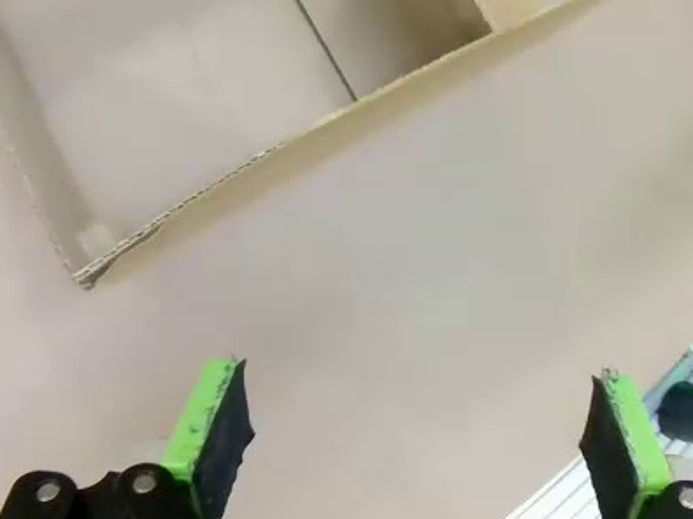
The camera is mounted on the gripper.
Work out how far the large brown corrugated cardboard box at pixel x=176, y=27 is from the camera's viewpoint.
46.2 cm
What distance is the spot at pixel x=332, y=28 from the camera at?
49.2 cm
Checking: how far is the spot at pixel x=332, y=34 from my camera right now?
49.2 cm
What is the depth value of the spot at pixel x=572, y=386?
55.6 cm
